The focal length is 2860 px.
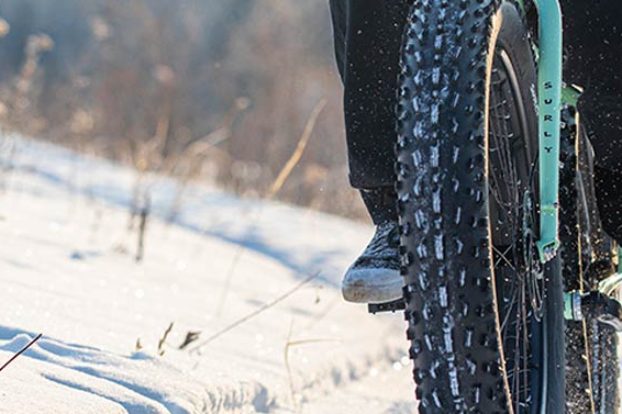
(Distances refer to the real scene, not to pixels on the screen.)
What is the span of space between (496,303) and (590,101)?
1295 mm

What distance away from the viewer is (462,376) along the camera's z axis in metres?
4.09

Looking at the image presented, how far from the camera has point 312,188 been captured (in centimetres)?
1869

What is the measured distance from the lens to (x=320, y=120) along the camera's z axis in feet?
82.3

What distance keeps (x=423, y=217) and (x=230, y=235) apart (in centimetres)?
866

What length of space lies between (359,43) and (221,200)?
32.1 ft

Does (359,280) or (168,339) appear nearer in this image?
(359,280)

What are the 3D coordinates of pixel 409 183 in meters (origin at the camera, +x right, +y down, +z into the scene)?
(0.14, -0.03, 4.17)

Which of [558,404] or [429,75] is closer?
[429,75]

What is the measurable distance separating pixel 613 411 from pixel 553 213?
4.29 feet

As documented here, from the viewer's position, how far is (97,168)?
50.7 ft

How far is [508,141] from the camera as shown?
495 centimetres

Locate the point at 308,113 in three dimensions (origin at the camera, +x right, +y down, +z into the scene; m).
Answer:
(-0.03, -0.91, 27.92)

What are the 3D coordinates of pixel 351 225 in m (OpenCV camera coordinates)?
(0.22, 0.10, 15.62)

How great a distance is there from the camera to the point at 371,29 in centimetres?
518

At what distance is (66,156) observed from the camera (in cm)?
1586

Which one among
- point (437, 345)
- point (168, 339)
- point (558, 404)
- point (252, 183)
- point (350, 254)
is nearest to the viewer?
point (437, 345)

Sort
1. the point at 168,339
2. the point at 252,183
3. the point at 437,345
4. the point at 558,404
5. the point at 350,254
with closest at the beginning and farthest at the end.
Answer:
the point at 437,345
the point at 558,404
the point at 168,339
the point at 350,254
the point at 252,183

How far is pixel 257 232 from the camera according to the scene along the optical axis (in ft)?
43.3

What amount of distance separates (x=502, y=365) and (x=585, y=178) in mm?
1468

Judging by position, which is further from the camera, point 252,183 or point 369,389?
point 252,183

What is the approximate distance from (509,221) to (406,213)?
2.30ft

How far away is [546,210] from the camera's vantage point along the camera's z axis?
4.83m
